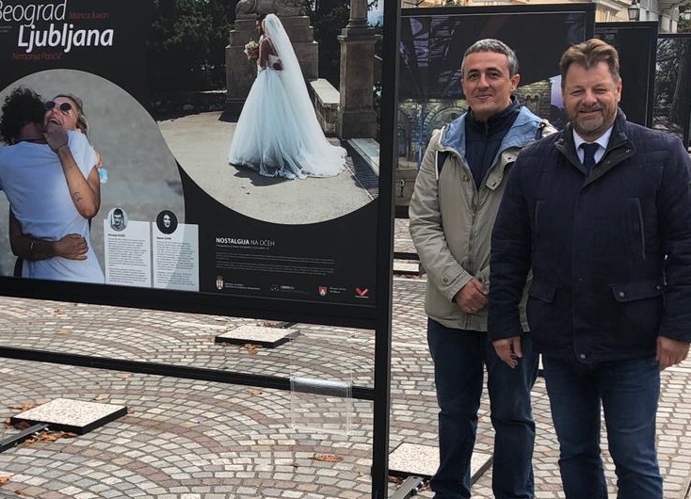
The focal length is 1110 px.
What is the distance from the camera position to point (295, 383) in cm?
461

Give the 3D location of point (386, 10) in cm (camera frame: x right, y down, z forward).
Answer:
(15, -90, 430)

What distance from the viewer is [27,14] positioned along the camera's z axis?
16.7 feet

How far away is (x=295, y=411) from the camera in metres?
6.28

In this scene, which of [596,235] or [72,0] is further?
[72,0]

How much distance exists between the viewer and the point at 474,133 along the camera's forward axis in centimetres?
448

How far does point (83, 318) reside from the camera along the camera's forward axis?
28.9ft

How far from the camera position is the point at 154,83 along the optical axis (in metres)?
4.83

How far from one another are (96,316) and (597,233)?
5869mm

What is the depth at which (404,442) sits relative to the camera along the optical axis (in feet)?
19.0

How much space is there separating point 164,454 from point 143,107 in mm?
1789

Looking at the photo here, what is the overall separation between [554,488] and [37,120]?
2959mm

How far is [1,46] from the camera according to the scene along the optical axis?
5154mm

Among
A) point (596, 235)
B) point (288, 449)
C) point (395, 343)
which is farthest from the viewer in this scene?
point (395, 343)

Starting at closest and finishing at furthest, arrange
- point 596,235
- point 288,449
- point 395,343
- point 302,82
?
point 596,235
point 302,82
point 288,449
point 395,343

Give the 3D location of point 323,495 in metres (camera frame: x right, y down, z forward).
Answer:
(-0.10, 1.12, 5.00)

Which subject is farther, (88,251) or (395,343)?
(395,343)

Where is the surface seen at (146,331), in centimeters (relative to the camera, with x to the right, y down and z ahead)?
(-152, 63, 835)

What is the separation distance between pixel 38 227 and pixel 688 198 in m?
2.94

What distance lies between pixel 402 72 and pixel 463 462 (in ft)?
18.5

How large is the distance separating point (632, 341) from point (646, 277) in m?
0.22

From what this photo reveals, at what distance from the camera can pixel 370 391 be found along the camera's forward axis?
4.62 m
